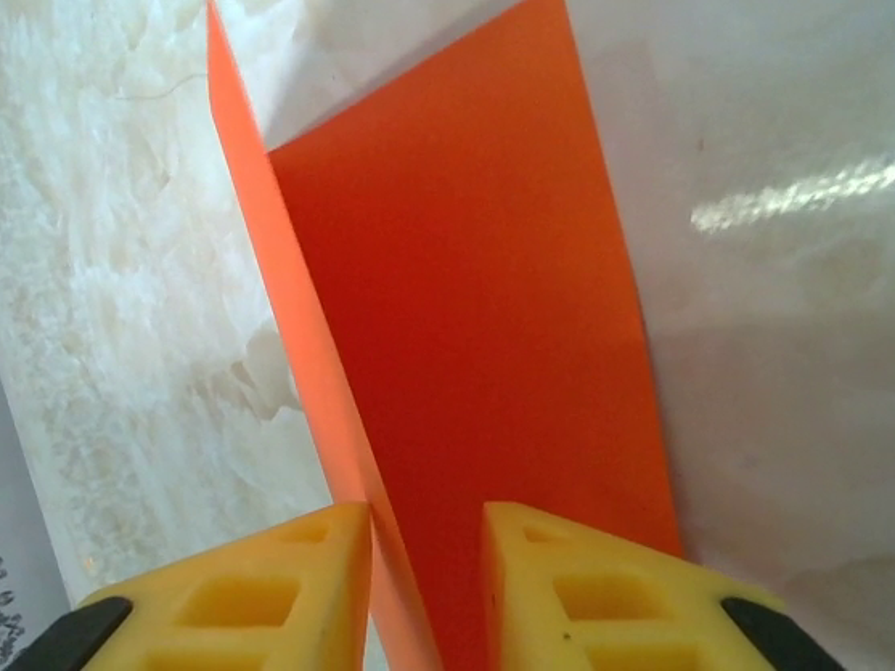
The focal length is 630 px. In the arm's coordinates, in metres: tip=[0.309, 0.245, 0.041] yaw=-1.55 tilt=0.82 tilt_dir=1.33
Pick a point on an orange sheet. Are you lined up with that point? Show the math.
Orange sheet: at (436, 236)
Going straight down, the gripper lands at: (538, 464)
Gap right in the image: about -0.024 m
Gap up in the image: about 0.039 m
Image right, in the arm's axes = (cos(yaw), sin(yaw)) = (cos(-1.55), sin(-1.55)) = (0.021, -1.000)
Image up, in the arm's axes = (-sin(yaw), cos(yaw)) = (1.000, 0.021)
Move = gap right * image right + gap up * image up = -0.024 * (0.021, -1.000) + 0.039 * (1.000, 0.021) = (0.038, 0.025) m
Target = tip + move = (0.309, 0.245) + (0.038, 0.025) = (0.347, 0.270) m
Length of the move = sqrt(0.038^2 + 0.025^2) = 0.045 m
Lined up (within 0.02 m)? 0.045 >= 0.02, so no
